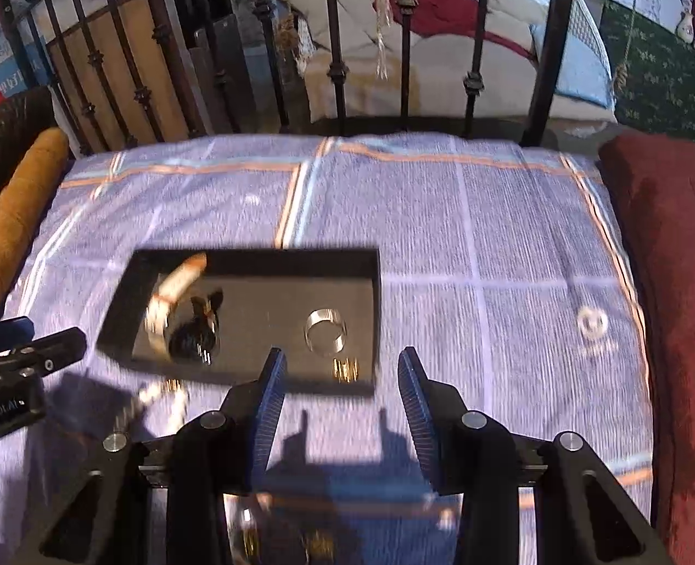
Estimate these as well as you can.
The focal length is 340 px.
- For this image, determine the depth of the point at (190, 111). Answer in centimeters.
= 60.4
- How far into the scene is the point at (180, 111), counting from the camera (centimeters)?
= 61.1
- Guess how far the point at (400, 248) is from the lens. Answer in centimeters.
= 27.7
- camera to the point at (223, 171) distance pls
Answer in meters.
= 0.353
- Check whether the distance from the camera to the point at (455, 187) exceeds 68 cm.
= No.
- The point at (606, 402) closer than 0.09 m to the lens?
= No.
